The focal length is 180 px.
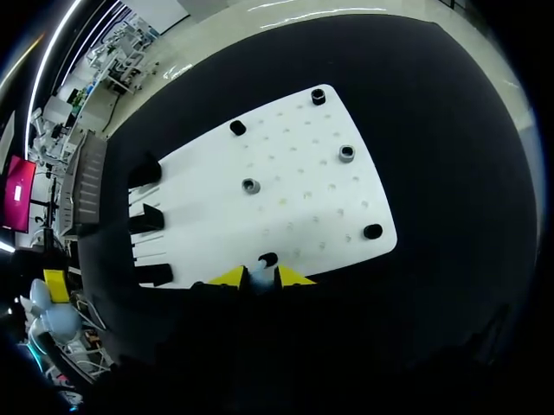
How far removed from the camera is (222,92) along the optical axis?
0.640ft

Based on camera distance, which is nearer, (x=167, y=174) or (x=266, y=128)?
(x=266, y=128)

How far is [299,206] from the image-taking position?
0.14m

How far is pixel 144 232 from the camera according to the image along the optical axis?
0.18 m

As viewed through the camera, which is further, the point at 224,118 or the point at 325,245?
the point at 224,118

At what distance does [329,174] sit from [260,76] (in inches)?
5.79

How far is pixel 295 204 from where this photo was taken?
0.14 meters

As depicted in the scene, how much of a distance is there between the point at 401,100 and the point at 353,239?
0.15 m

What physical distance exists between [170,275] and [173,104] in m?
0.24

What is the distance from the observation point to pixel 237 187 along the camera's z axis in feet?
0.53

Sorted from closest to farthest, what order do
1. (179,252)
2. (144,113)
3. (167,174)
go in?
(179,252)
(167,174)
(144,113)

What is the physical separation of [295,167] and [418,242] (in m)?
0.12

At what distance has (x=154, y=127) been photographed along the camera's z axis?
9.29 inches

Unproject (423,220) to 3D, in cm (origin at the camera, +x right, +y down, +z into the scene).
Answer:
(12.7, 1.5, 10.8)

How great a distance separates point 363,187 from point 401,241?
5.4cm

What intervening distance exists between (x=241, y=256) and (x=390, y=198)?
0.13 m

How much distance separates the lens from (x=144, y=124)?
0.829ft

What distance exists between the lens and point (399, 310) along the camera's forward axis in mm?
102

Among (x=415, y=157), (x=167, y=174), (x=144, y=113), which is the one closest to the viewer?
(x=415, y=157)

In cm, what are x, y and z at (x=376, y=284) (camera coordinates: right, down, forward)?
(8.5, 6.5, 11.4)

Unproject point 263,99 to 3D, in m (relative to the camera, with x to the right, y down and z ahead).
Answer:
(-0.004, -0.108, 0.172)

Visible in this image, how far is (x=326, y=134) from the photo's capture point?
0.14 meters

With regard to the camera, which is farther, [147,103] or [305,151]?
[147,103]
